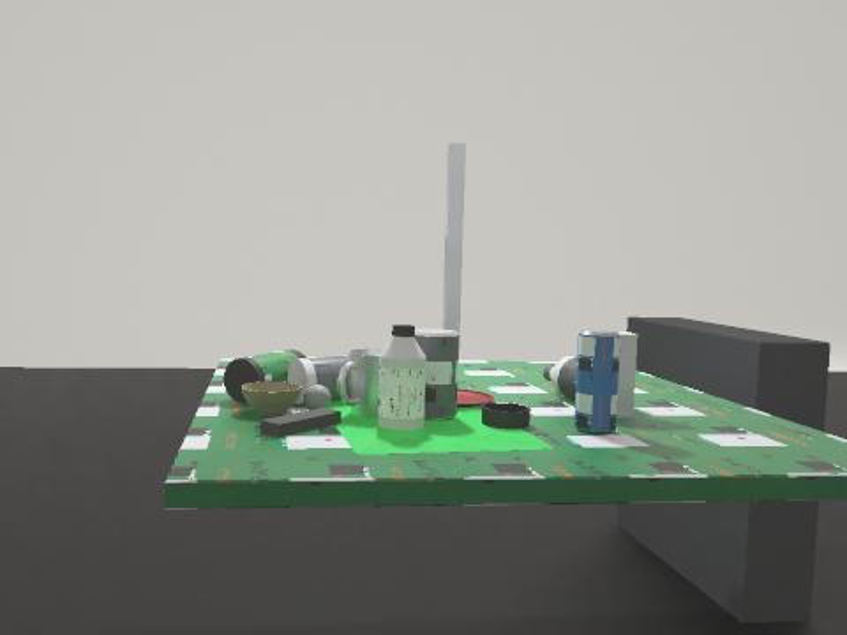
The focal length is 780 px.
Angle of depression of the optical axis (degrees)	5°
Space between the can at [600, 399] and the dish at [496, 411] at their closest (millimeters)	58 millimetres
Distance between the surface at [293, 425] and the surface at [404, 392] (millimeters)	150 millimetres
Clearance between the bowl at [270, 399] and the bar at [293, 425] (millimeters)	45 millimetres
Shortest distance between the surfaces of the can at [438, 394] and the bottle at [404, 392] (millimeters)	14 millimetres
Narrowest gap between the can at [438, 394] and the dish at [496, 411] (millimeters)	36 millimetres
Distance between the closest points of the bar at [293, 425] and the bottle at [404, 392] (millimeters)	49 millimetres
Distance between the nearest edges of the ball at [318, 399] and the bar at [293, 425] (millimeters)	26 millimetres
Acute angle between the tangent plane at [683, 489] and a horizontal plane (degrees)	90°
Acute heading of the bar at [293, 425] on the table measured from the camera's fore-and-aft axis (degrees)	36°
